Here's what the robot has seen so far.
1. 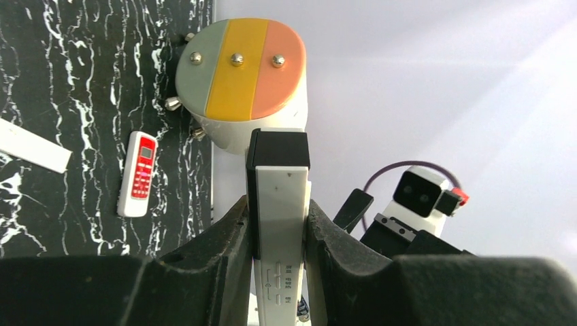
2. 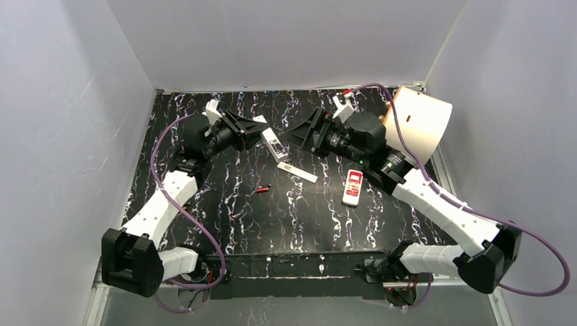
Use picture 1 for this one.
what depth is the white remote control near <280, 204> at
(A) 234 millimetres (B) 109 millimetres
(B)
